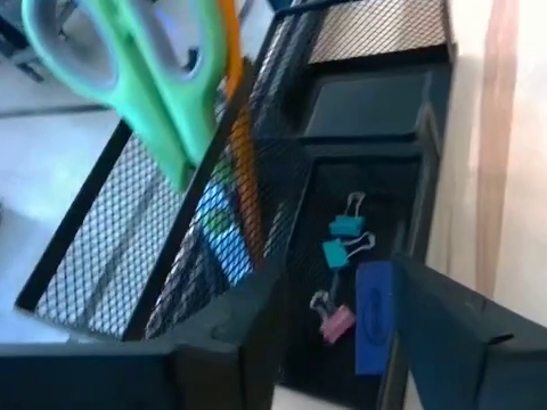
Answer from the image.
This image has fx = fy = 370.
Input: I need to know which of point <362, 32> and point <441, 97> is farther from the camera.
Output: I'd go with point <362, 32>.
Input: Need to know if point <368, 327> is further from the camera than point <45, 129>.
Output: no
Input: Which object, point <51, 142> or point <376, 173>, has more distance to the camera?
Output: Point <51, 142> is the more distant one.
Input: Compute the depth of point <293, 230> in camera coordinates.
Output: Depth: 204 millimetres.
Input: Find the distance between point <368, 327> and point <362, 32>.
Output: Just about 208 millimetres.
